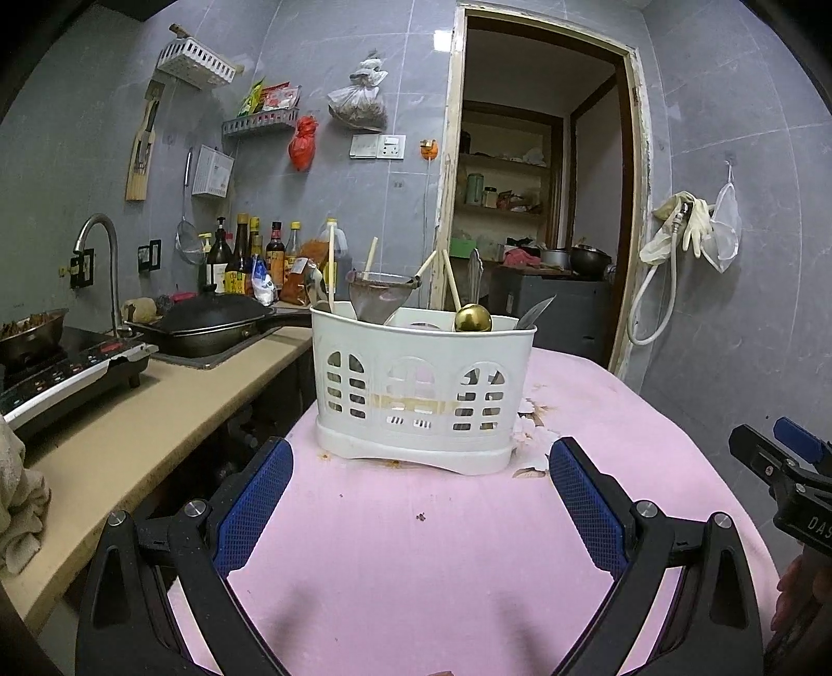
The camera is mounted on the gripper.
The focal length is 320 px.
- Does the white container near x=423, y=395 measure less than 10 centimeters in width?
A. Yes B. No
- B
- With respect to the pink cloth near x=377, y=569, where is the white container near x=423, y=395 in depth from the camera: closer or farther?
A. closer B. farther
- B
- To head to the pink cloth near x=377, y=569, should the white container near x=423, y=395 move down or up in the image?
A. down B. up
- A
